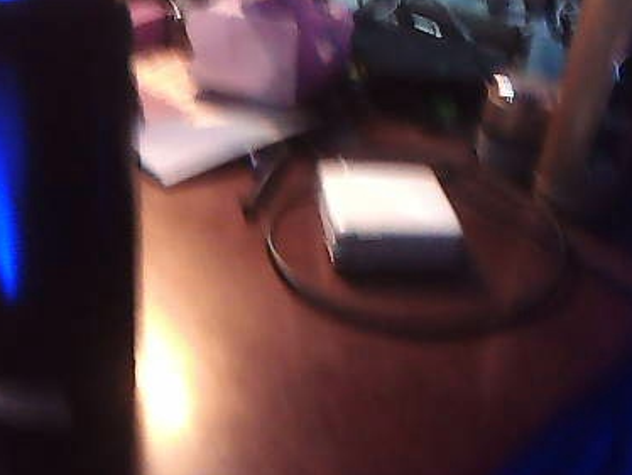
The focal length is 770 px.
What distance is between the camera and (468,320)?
1.367 ft

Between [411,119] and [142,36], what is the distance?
0.833 ft

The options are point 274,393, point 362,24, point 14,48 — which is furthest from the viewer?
point 362,24

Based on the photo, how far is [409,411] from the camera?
35.1 cm

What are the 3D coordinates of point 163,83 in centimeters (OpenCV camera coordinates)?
(-12.6, -12.7, 65.3)

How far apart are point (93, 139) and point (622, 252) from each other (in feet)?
1.213

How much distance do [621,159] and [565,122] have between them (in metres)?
0.045

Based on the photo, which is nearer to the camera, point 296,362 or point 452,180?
point 296,362

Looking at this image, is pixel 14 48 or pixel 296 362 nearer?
pixel 14 48

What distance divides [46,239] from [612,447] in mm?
328

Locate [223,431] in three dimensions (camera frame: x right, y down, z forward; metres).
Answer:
(-0.039, 0.083, 0.331)

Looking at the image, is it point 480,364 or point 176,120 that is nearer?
point 480,364

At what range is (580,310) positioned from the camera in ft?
1.428

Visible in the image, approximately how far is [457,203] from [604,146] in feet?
0.349

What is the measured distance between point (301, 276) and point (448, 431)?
0.136m

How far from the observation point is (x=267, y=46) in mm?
597

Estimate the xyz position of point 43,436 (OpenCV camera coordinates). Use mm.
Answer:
(-108, 80, 316)

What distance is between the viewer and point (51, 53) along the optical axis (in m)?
0.239

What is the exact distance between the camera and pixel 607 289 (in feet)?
1.504

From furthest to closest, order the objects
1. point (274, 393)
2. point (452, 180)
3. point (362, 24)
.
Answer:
point (362, 24) > point (452, 180) > point (274, 393)

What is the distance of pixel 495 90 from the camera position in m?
0.578

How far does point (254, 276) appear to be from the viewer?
43.7cm

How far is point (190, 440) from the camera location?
326mm
